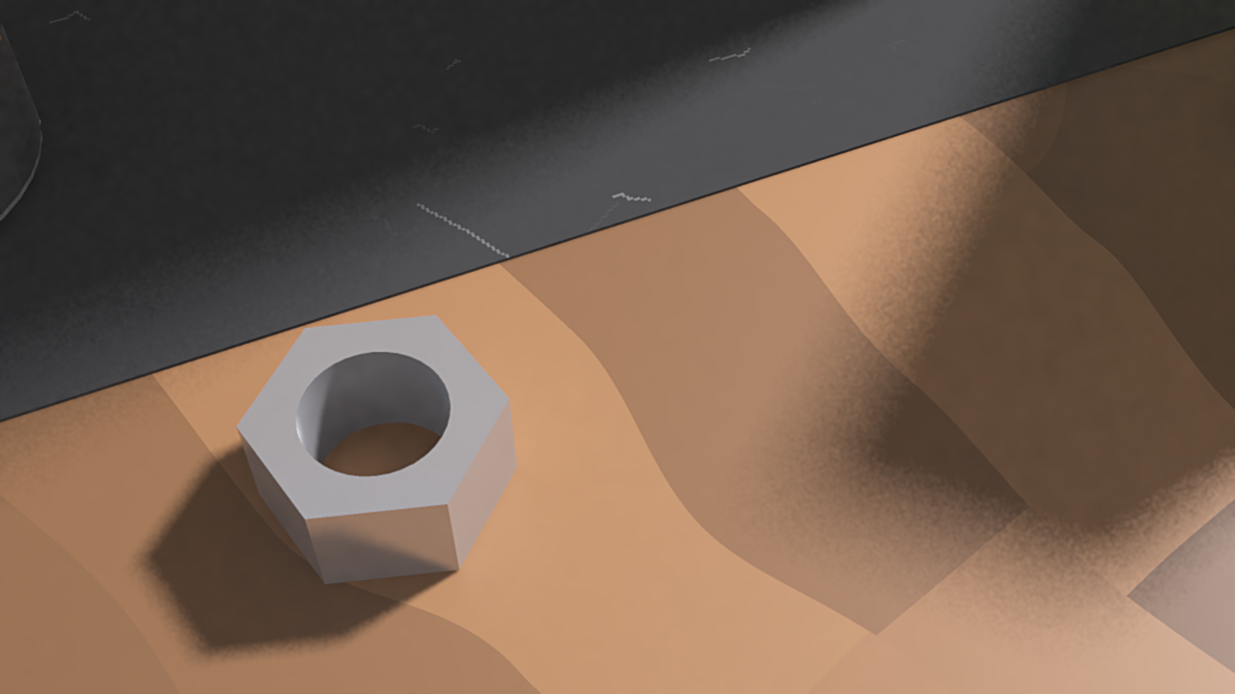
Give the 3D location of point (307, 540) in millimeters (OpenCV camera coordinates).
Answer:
(-41, 26, 223)

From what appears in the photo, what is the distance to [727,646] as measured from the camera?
0.22 metres

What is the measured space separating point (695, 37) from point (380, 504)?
118 mm

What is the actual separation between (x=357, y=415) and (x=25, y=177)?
0.07 m

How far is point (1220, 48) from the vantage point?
293 mm

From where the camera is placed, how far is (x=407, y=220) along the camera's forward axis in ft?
0.89

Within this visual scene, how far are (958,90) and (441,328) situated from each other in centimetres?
10.7

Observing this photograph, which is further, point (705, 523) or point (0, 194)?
point (0, 194)

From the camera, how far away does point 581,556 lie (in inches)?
9.10

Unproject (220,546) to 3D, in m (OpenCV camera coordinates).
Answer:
(-0.056, 0.028, 0.233)

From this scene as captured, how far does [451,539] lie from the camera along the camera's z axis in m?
0.22

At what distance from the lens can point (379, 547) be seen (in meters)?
0.22

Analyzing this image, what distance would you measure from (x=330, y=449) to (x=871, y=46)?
0.12 m

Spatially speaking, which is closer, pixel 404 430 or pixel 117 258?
pixel 404 430

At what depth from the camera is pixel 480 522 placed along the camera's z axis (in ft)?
0.76

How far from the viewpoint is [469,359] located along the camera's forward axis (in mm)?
231

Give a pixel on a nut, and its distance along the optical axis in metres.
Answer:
(360, 395), 0.239 metres

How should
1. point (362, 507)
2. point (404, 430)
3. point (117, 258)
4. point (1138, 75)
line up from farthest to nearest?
point (1138, 75) → point (117, 258) → point (404, 430) → point (362, 507)
